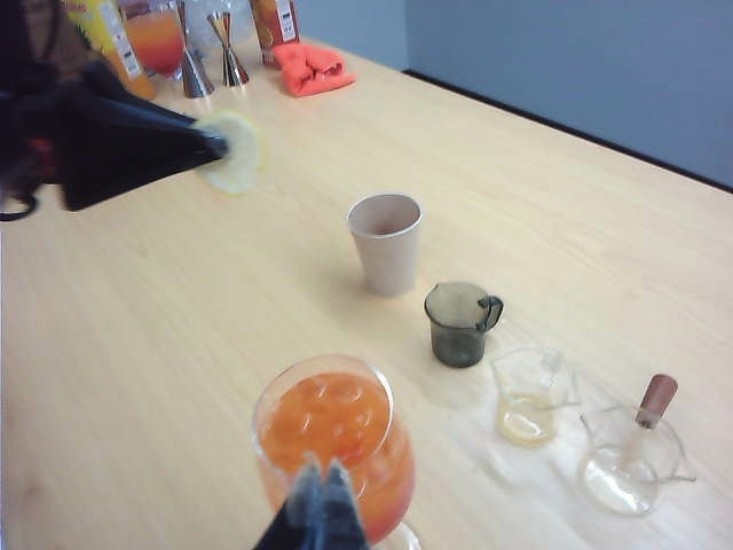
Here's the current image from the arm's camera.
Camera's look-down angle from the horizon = 43 deg
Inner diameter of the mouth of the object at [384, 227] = 66 mm
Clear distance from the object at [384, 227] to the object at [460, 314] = 51 mm
